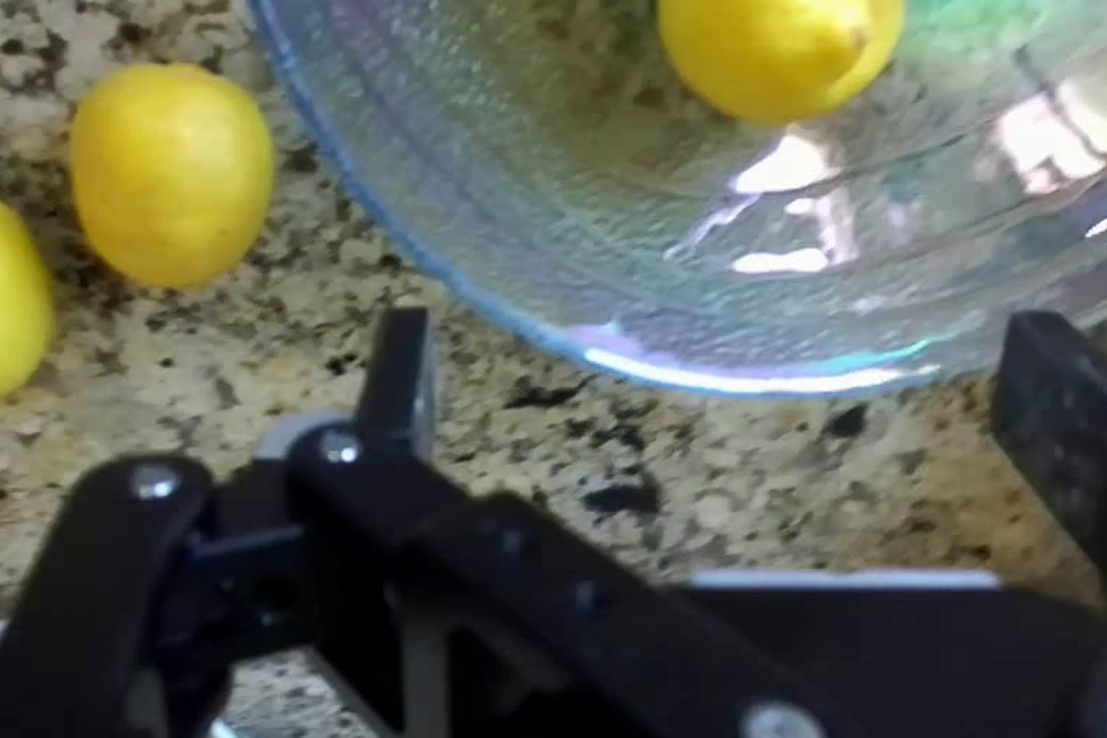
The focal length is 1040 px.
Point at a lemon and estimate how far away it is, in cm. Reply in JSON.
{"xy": [168, 128], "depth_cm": 27.2}
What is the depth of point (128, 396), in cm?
36.8
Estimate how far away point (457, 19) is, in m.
0.267
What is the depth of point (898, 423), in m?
0.426
